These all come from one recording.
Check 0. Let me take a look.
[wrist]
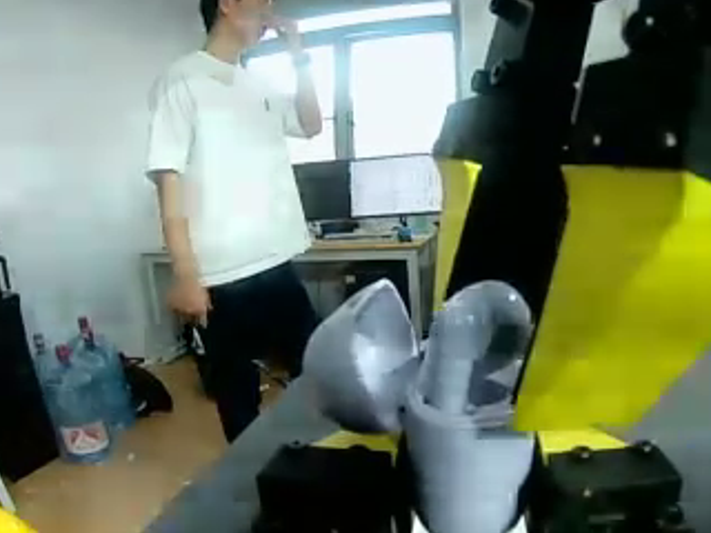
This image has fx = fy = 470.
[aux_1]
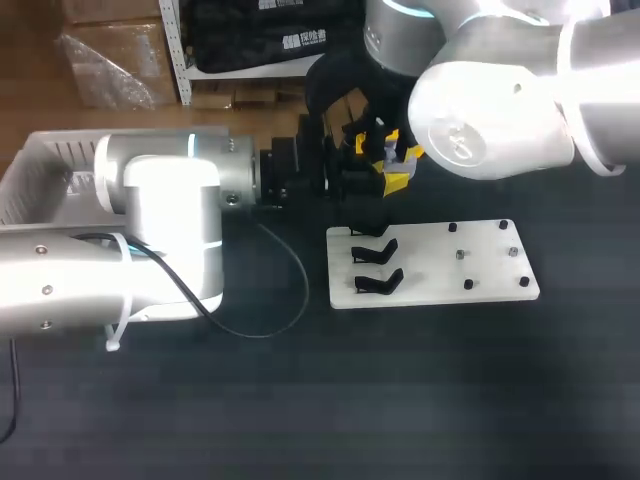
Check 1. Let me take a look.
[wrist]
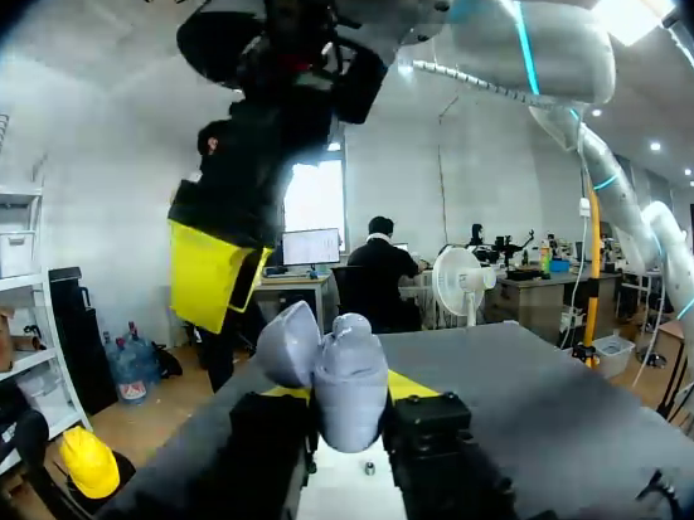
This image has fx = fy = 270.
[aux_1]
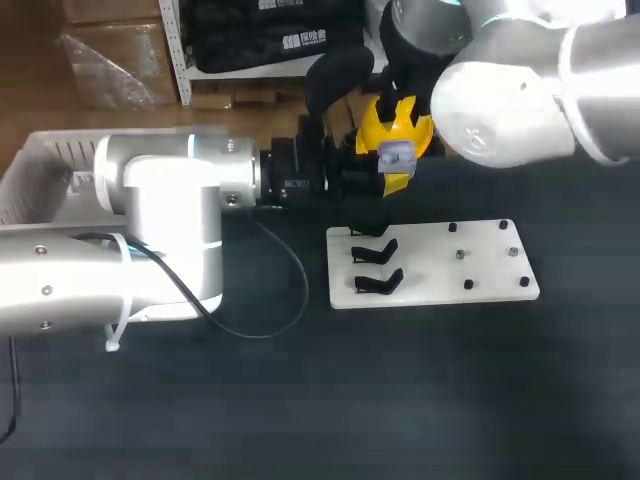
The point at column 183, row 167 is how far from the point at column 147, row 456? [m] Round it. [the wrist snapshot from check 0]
1.3 m
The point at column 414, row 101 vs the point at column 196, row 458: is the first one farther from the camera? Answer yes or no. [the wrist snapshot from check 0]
yes
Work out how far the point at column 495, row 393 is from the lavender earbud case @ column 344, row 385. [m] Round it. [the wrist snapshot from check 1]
0.4 m
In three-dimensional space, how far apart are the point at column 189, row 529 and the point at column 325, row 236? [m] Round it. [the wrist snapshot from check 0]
2.3 m
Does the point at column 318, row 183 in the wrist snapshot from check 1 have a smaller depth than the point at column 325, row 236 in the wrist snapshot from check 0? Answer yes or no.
no
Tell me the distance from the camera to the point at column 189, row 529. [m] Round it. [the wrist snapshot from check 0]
0.3 m
